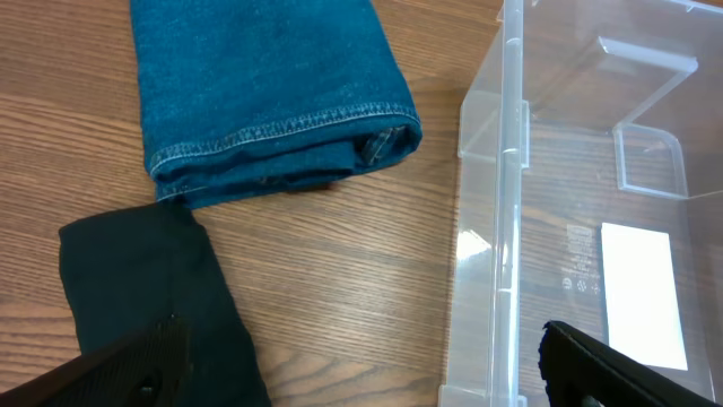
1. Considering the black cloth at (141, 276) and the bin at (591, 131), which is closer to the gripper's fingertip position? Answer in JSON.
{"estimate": "black cloth"}
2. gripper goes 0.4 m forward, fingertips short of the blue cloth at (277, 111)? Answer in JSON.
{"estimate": false}
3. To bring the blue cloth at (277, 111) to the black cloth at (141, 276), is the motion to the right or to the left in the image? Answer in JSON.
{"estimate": "left"}
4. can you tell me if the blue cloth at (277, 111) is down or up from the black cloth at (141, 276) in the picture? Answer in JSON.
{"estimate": "up"}
